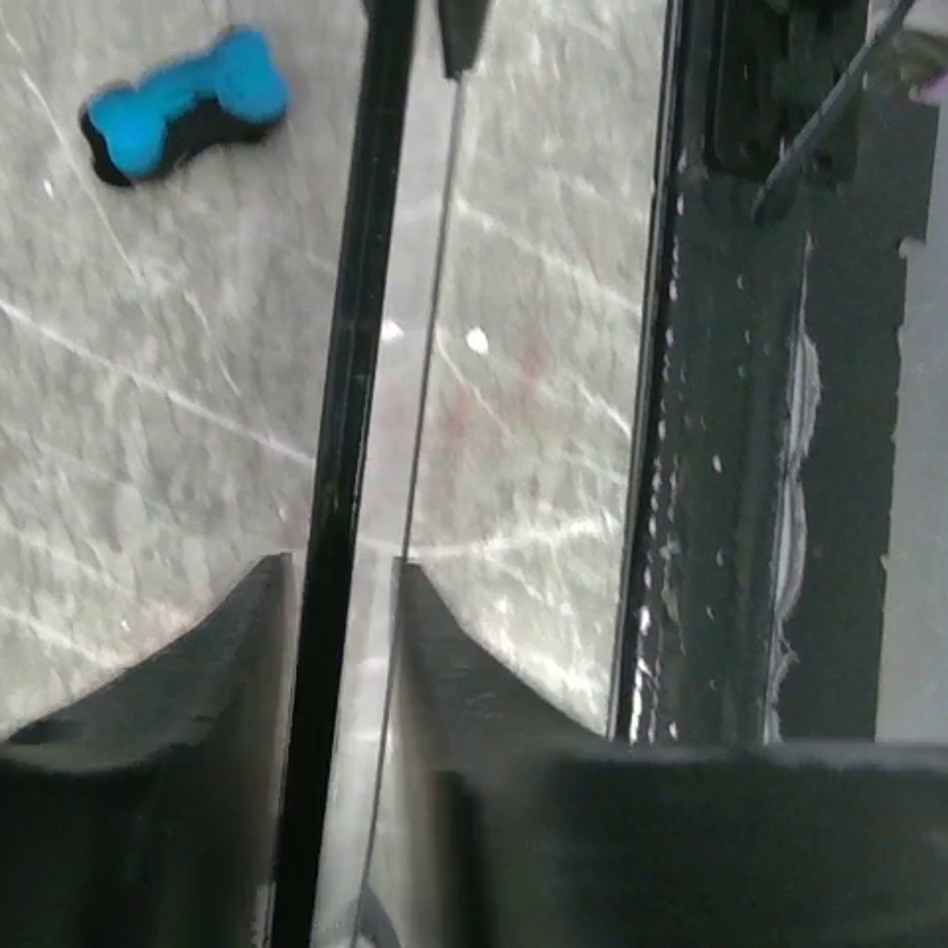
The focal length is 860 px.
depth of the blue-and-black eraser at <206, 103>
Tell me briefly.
Relative to the camera, the blue-and-black eraser at <206, 103> sits at a depth of 0.321m.
